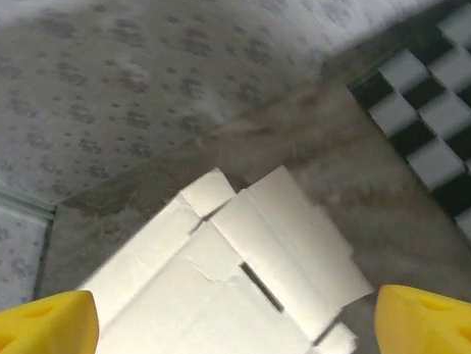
The forward offset of the cardboard located at column 216, row 300 from the gripper's fingertips along the gripper's pointing direction is 12.2 cm.
Compared with the jaws, the chequered board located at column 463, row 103 is off to the right.
For the fingertips to be even with the chequered board, the arm must advance 32.6 cm.
The lateral offset of the cardboard located at column 216, row 300 from the gripper fingertips is 1.1 cm left.
